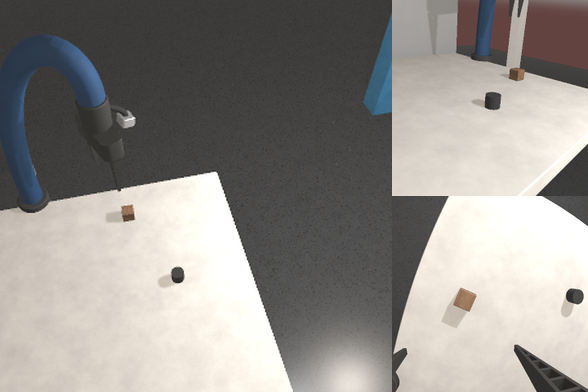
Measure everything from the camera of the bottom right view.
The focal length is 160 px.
Is the target, the cap, left or right of where the fingers are? Answer: Right, no doubt.
What is the forward (approach-axis) distance from the jaw tips to the cap? Answer: It's 6.0in.
How far would my fingertips travel in a straight line to get to the block? Answer: 5.9in in a straight line.
